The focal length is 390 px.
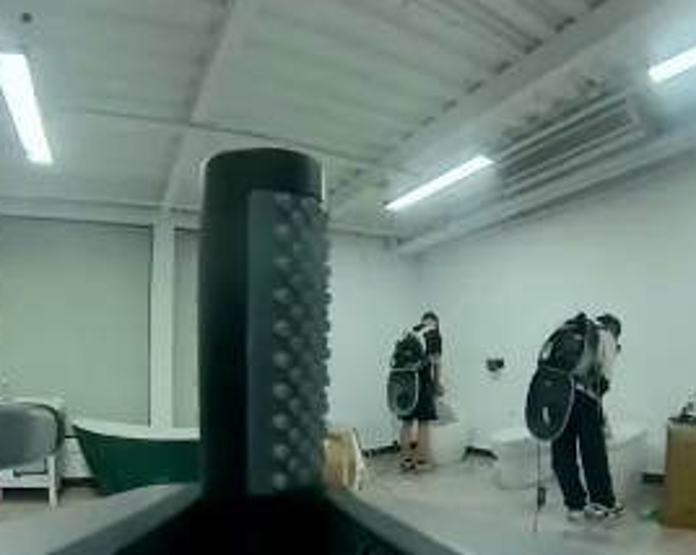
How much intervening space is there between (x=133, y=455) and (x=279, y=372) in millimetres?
3183

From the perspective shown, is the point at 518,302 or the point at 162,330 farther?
the point at 518,302

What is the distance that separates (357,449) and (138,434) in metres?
1.71

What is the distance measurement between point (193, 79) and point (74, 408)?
9.970ft

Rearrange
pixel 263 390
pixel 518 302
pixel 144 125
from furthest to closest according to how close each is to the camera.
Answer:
1. pixel 518 302
2. pixel 144 125
3. pixel 263 390

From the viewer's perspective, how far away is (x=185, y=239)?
384.6 cm

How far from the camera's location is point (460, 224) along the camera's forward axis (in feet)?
13.66

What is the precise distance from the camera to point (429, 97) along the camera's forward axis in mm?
2659

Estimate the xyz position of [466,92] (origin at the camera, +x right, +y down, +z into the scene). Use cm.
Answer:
(84.2, -127.6, 261.8)

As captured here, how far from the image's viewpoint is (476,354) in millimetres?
4329

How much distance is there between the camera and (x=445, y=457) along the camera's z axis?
386.6 centimetres

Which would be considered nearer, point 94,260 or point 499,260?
point 94,260

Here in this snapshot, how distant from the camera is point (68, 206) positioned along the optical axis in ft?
10.64

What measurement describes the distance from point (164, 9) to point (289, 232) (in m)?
2.24

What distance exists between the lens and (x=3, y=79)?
1.40m

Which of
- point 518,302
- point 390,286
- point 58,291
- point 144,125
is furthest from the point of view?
point 390,286

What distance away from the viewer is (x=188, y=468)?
278.9cm

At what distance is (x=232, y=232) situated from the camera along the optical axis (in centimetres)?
8.7

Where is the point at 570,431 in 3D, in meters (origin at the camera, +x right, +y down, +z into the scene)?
(1.465, 0.967, 2.352)

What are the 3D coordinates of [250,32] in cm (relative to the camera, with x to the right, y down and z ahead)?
(-48.6, -135.4, 192.3)

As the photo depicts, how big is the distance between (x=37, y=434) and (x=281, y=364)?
11.6cm

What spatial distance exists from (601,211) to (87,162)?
4496 mm
